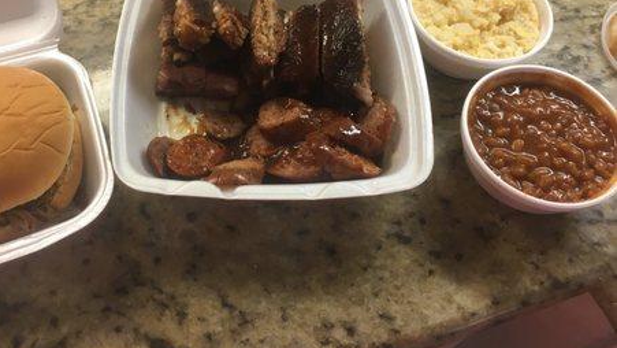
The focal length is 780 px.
i need the depth for the surface at column 23, row 185
In m, please. No need to be exact. Leave out the unit. 0.46
Camera distance of the white plastic bowl at column 465, row 60 (m)? No need to be exact. Leave out the unit. 0.56
Determine whether the glazed meat piece at column 345, row 48 is positioned at a distance of less than 0.2 meters from the camera. (Y/N) N
